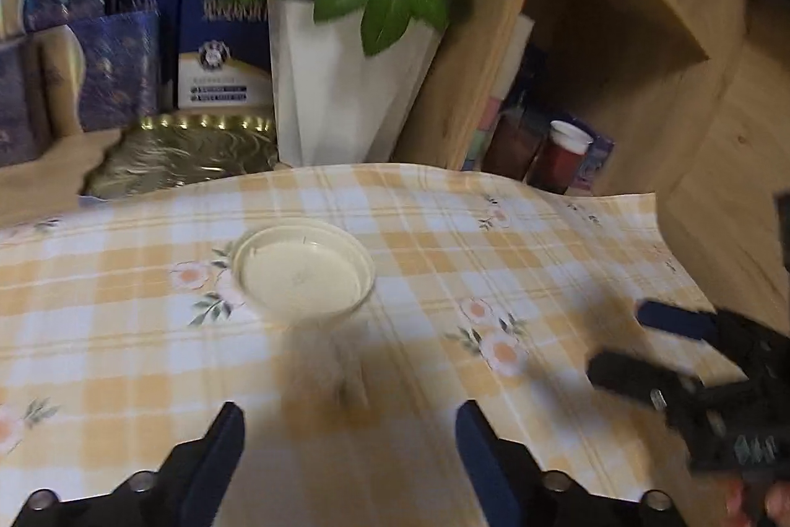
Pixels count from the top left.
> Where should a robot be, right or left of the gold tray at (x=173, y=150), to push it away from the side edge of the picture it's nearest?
Left
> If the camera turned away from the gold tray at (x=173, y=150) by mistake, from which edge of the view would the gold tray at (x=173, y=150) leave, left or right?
Left
